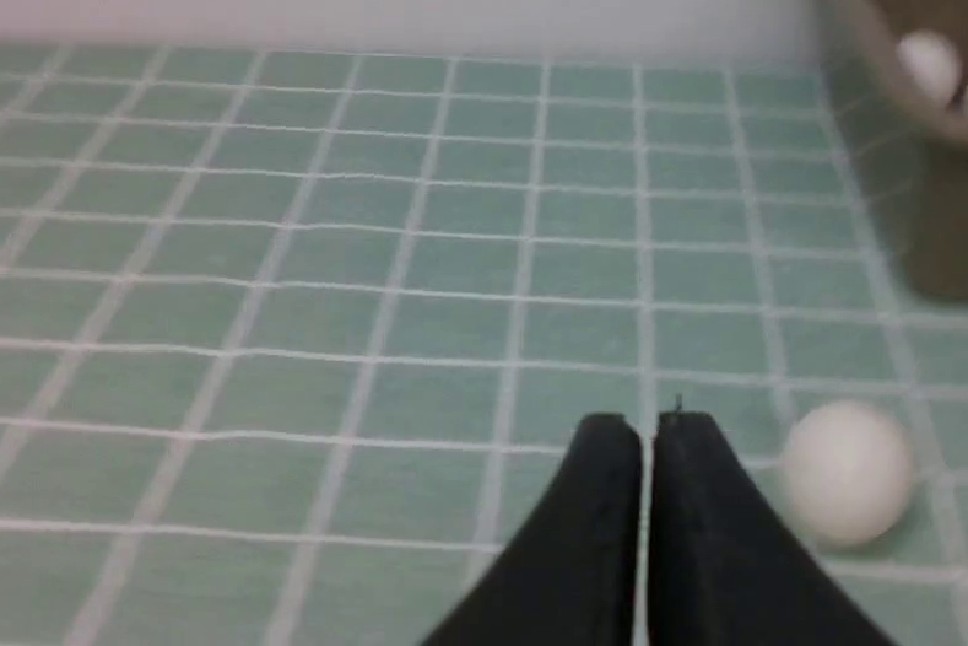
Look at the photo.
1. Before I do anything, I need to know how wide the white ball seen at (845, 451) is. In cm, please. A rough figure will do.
My estimate is 4 centimeters.
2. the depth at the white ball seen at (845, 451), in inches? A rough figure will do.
I'd estimate 12 inches.
